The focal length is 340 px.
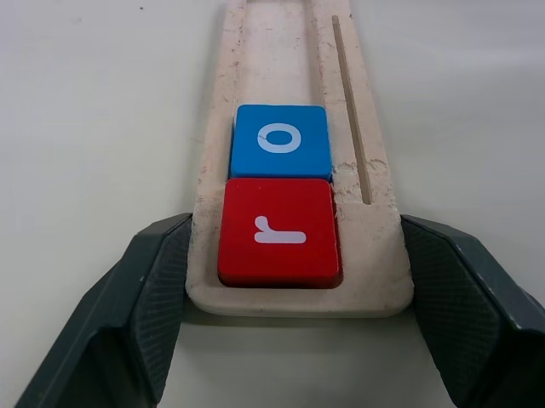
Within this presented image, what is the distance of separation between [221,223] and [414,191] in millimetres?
69

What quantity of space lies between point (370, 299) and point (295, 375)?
2.7 centimetres

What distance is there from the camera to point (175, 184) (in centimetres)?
11.9

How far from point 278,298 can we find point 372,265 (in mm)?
27

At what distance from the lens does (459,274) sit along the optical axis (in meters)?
0.068

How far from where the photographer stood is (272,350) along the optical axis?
8.9 centimetres

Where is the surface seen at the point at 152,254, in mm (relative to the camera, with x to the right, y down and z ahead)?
(-25, 10, 69)

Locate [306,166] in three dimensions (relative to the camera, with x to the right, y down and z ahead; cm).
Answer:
(1.0, -1.2, 10.0)

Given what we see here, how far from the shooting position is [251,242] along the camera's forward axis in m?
0.088

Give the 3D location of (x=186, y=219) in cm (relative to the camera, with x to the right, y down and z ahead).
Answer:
(-2.4, 0.4, 9.1)

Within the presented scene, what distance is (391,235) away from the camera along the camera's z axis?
94 mm

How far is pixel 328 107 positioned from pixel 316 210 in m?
0.049

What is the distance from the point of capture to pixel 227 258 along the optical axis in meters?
0.085

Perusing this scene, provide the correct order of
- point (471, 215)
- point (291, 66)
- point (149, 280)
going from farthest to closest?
point (291, 66) → point (471, 215) → point (149, 280)

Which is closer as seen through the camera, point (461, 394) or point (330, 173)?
point (461, 394)

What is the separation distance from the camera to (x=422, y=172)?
123 mm

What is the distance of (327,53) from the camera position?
0.142 metres

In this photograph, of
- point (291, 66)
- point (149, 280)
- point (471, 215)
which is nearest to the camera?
point (149, 280)

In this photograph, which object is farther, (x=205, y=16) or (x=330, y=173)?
(x=205, y=16)

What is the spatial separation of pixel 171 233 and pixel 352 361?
0.057 metres

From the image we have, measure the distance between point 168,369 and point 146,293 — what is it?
0.023 metres

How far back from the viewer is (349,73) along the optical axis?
134 millimetres
